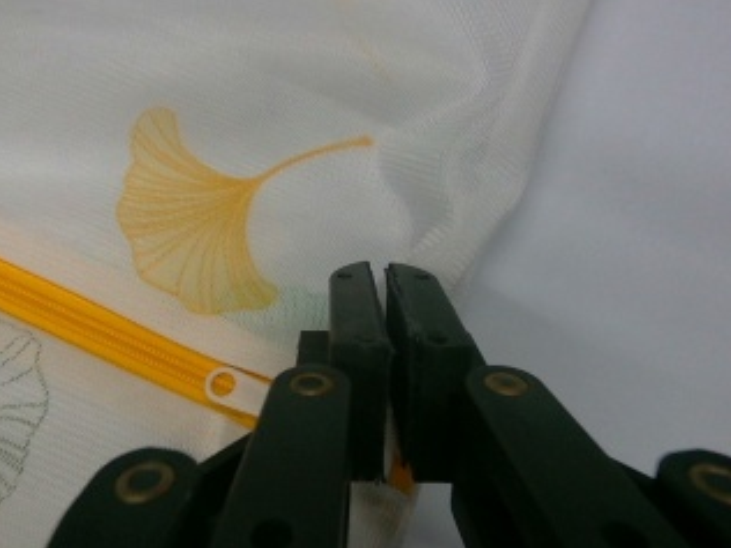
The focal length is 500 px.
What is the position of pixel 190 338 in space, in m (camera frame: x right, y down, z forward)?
(-0.042, 0.016, 0.118)

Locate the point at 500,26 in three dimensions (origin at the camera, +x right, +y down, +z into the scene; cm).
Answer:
(3.6, -6.6, 13.5)

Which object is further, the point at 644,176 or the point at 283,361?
the point at 644,176

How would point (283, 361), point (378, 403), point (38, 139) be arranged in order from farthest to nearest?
1. point (38, 139)
2. point (283, 361)
3. point (378, 403)

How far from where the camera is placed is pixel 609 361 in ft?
0.408

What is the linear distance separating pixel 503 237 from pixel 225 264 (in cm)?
6.9

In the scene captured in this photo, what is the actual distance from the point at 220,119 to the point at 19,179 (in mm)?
52

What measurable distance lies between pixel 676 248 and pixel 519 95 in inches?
2.16

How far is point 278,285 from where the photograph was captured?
10.8 centimetres

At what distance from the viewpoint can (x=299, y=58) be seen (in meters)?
0.128

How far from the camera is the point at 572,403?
122 mm

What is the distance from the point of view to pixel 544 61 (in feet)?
0.441

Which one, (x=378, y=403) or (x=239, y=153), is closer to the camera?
(x=378, y=403)

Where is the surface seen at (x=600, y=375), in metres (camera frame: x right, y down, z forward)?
(0.056, 0.024, 0.124)

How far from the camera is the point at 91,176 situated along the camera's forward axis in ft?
0.399

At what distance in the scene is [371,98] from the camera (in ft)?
0.428

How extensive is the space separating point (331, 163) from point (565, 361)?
0.075 metres

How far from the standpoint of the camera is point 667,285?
0.128 m

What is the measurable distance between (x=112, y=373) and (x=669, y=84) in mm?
159

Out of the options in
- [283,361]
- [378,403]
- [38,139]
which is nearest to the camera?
[378,403]

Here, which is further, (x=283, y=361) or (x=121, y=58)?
(x=121, y=58)

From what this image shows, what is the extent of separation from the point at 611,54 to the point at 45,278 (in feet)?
0.511

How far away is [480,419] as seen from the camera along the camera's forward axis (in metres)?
0.066
